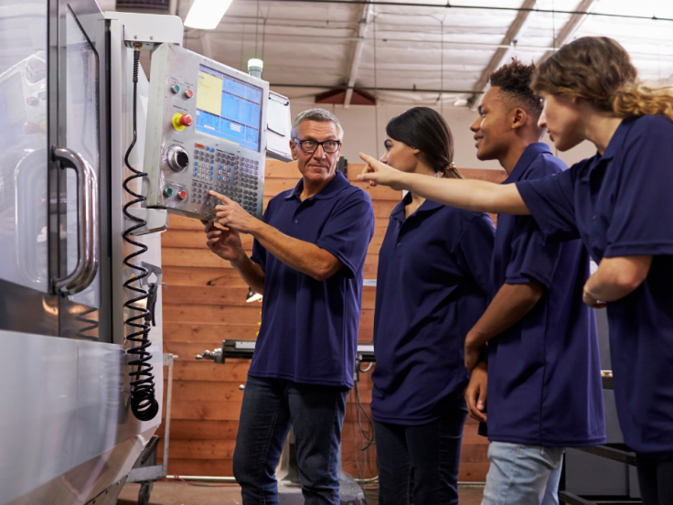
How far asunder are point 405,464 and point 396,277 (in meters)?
0.49

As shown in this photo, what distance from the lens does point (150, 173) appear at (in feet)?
5.89

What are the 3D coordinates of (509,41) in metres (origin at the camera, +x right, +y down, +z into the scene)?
(1.77, -2.16, 6.67)

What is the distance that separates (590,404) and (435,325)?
1.46 ft

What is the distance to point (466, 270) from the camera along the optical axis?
1.71 metres

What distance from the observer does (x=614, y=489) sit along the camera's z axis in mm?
4116

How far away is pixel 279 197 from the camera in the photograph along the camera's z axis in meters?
2.30

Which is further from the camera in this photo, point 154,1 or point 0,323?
point 154,1

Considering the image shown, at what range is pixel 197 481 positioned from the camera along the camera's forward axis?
505 cm

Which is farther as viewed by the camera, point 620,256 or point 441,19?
point 441,19

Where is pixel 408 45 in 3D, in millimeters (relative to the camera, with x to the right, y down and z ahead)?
(751, -2161, 6844)

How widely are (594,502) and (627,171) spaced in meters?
2.44

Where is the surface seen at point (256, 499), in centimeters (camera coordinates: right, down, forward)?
(-24, 74, 198)

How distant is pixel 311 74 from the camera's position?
760 cm

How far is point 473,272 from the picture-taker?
169 cm

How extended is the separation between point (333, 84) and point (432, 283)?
256 inches

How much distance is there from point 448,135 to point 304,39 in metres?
5.25

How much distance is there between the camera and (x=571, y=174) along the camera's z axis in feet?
4.26

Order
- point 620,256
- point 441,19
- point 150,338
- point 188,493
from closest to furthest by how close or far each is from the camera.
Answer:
point 620,256 < point 150,338 < point 188,493 < point 441,19

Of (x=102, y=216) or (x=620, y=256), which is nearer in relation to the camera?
(x=620, y=256)

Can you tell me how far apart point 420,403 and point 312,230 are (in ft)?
2.31

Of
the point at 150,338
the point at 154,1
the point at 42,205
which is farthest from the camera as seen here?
the point at 154,1

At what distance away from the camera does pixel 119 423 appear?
184 centimetres
